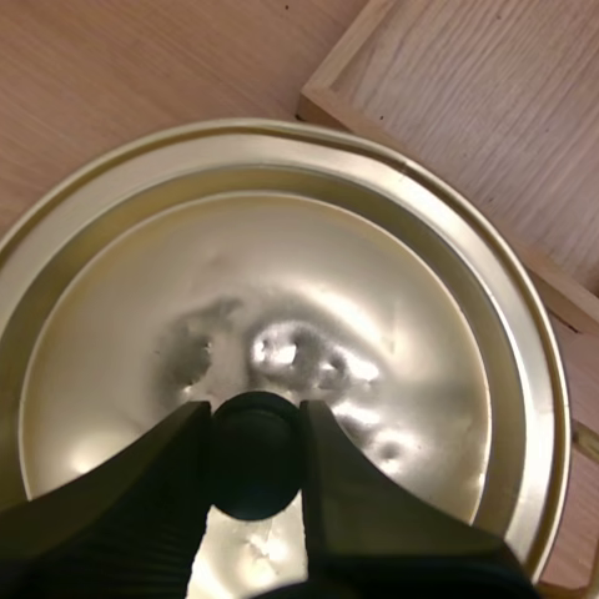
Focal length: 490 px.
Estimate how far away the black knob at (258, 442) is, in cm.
11.4
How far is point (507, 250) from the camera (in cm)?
13.2
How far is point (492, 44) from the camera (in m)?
0.205
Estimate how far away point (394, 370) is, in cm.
14.3
